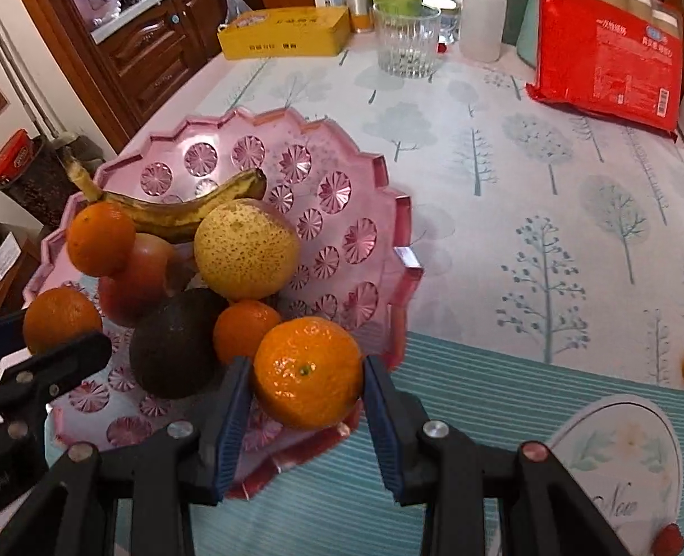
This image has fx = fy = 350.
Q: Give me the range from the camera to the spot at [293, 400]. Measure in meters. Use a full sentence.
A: From the viewpoint of this photo, the spot at [293, 400] is 0.100 meters away.
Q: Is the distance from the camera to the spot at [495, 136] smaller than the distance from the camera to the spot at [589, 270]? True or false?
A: False
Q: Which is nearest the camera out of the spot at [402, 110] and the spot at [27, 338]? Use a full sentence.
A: In the comparison between the spot at [402, 110] and the spot at [27, 338], the closer to the camera is the spot at [27, 338].
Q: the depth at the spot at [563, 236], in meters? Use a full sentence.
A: From the lens, the spot at [563, 236] is about 0.252 meters away.
